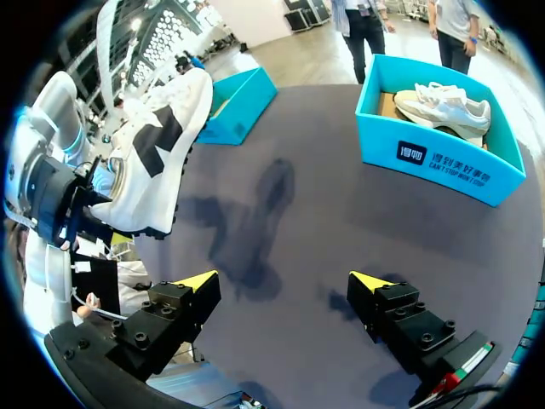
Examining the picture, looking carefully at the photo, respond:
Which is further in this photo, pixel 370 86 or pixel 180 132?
pixel 370 86

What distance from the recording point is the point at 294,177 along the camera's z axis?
43.4cm

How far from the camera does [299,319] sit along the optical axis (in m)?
0.306

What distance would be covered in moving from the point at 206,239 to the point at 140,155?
0.368 m

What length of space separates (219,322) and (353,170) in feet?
1.626

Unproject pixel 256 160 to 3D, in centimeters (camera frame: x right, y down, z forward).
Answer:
(-8.2, -14.5, 51.4)

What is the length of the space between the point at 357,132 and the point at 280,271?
1.262 ft

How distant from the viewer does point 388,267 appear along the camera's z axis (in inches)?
10.81

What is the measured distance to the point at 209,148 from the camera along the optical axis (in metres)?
0.674

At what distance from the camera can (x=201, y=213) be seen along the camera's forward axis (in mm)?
539

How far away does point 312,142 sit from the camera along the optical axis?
45.1 cm

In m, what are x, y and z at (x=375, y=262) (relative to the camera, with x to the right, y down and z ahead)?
(0.168, 0.098, 0.289)

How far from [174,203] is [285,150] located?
350 mm

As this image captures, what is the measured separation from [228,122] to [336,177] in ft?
1.249

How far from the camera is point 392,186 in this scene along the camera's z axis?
0.324m

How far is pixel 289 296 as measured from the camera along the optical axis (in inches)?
13.13

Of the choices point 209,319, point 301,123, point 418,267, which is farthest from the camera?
point 301,123

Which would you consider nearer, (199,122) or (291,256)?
(199,122)

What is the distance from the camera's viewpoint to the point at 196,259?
480 mm

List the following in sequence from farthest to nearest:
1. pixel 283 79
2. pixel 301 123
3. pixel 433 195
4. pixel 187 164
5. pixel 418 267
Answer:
pixel 283 79 > pixel 187 164 > pixel 301 123 > pixel 433 195 > pixel 418 267

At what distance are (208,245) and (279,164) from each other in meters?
0.305

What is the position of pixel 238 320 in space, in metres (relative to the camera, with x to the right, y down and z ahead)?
(-0.108, 0.263, 0.355)

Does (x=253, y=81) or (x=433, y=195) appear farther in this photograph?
(x=253, y=81)
